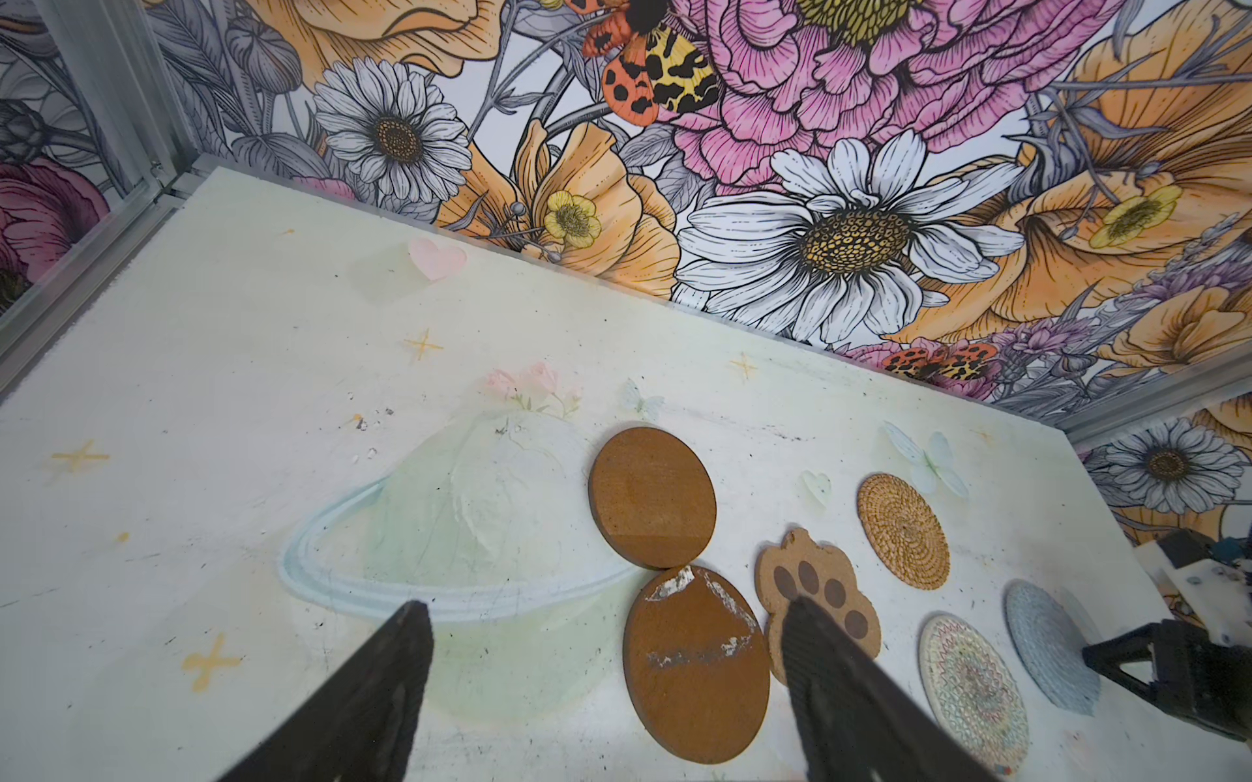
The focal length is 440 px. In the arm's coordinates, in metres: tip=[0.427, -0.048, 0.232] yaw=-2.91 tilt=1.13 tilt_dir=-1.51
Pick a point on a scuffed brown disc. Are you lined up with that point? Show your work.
Scuffed brown disc: at (693, 644)
Where the gripper would land if lowered straight down: (479, 692)
Offset right in the picture ≈ 0.140 m
Offset up in the picture ≈ 0.026 m
Picture right, in the arm's axes = (cos(yaw), sin(yaw)) = (cos(-2.91), sin(-2.91)) = (-0.973, -0.230)
Picture up, in the arm's axes = (-sin(yaw), cos(yaw)) = (0.230, -0.973)
Move = offset right × picture right + offset up × picture up = 0.140 × (-0.973, -0.230) + 0.026 × (0.230, -0.973) = (-0.130, -0.057) m
New position = tip + move = (0.427, -0.048) + (-0.130, -0.057) = (0.297, -0.105) m
Distance to move = √((-0.130)² + (-0.057)²) = 0.142 m
Lined up (within 0.02 m)? 0.142 ≥ 0.02, so no
